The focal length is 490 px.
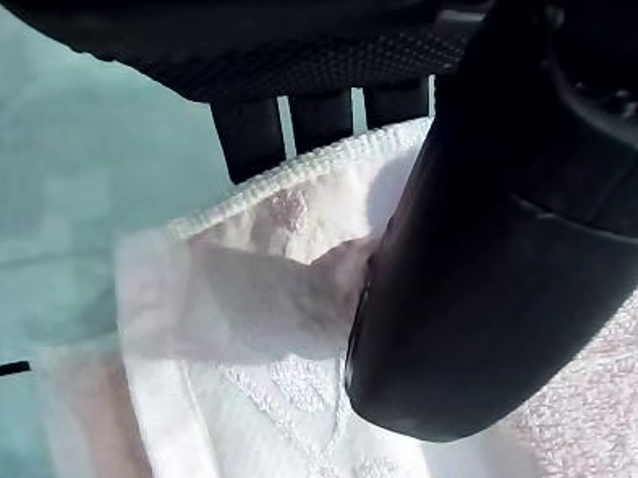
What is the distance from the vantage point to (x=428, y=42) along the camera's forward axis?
0.07 m

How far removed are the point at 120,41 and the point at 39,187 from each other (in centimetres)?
25.5

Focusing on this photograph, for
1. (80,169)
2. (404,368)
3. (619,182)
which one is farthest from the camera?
(80,169)

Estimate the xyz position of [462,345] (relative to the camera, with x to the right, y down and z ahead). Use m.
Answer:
(0.019, 0.014, 0.063)

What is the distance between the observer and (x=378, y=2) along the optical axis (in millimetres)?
60

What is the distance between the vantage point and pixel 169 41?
0.07m

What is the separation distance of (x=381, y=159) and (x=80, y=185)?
0.699ft

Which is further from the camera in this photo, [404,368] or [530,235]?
[404,368]

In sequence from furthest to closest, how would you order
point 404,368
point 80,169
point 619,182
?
point 80,169 > point 404,368 > point 619,182

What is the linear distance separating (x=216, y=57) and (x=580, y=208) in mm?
57

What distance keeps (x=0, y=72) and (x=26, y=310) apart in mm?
140

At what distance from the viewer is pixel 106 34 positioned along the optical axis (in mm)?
65

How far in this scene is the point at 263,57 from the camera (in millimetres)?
78

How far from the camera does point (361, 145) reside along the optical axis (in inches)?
4.67

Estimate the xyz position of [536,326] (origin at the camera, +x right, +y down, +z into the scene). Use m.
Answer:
(0.026, 0.010, 0.055)

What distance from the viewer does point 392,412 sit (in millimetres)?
85

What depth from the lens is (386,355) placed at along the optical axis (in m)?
0.08

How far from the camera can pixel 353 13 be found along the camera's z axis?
63mm

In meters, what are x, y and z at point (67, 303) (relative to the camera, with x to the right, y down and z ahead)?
(-0.132, 0.035, 0.276)

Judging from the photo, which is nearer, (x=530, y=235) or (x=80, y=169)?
(x=530, y=235)
